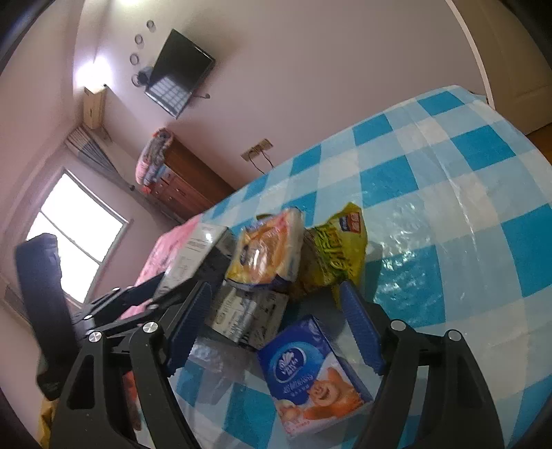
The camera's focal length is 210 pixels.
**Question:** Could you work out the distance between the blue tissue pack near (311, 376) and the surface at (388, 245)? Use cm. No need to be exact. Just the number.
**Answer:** 11

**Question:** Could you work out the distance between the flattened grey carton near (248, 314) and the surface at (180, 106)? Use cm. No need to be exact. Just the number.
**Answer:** 177

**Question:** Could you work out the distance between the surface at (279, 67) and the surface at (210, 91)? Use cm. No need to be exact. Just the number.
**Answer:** 58

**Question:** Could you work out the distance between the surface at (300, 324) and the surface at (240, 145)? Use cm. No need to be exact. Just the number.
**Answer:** 177

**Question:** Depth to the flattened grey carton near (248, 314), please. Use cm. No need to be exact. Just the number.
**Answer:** 15

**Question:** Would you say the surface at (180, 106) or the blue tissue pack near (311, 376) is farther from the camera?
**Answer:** surface at (180, 106)

